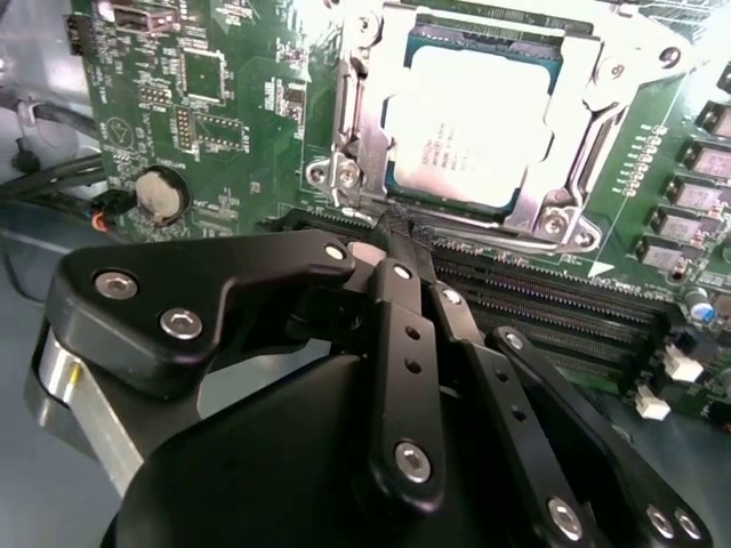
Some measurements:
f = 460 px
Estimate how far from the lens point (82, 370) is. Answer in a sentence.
Its depth is about 7 cm.
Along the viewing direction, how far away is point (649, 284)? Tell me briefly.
15 cm, roughly.
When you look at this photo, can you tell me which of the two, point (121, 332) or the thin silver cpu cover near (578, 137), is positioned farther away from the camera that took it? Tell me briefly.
the thin silver cpu cover near (578, 137)
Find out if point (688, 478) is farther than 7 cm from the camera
yes
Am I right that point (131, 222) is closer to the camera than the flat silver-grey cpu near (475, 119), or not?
no
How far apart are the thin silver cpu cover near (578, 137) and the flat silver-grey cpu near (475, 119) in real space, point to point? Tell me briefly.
Looks like 3 cm.
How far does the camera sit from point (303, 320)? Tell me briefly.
Close to 11 cm.
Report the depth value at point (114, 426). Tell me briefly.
Looks like 6 cm.
